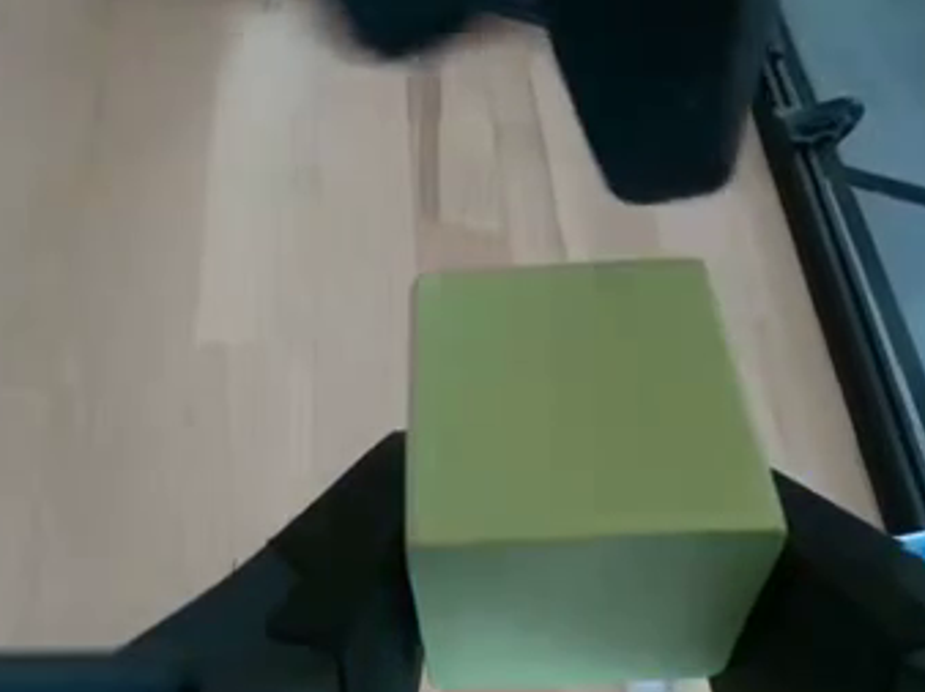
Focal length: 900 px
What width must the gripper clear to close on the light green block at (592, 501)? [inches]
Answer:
1.2 in
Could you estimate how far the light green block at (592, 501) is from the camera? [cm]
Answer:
7.2 cm
